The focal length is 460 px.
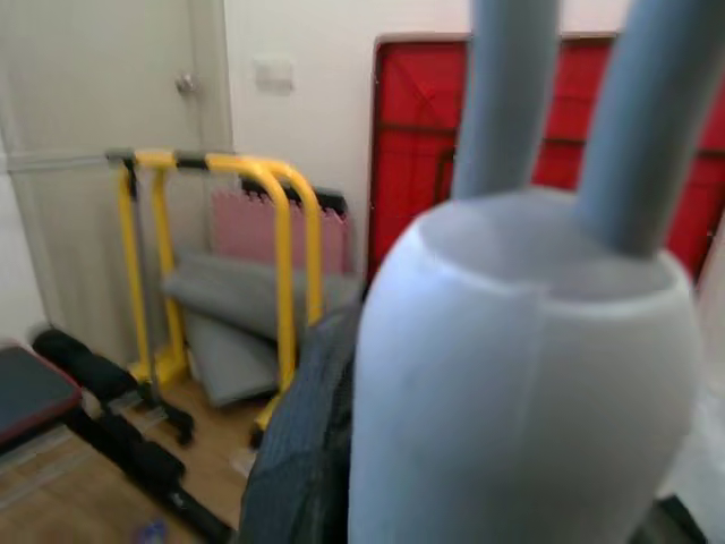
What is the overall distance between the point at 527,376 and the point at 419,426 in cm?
1.4

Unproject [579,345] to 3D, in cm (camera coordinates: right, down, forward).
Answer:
(2.3, 0.8, 4.8)

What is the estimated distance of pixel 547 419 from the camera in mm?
49

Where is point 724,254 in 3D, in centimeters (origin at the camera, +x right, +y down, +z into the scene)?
(75.6, -2.4, 95.5)

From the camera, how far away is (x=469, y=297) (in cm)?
5.0

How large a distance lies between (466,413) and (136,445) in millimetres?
1013

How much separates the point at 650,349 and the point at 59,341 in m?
1.018

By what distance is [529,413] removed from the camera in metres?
0.049

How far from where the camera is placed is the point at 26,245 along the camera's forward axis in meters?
1.083

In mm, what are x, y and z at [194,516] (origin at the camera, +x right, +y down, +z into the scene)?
(-345, 514, 941)

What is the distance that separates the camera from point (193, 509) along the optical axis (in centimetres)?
95.1

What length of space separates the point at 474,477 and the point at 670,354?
0.025 meters

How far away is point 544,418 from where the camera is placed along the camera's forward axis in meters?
0.049

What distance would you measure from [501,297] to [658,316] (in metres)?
0.017

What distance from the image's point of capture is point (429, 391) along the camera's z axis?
0.172 feet

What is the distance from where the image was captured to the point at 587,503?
53 mm

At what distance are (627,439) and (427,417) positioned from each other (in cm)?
2.2

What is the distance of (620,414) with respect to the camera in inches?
1.96
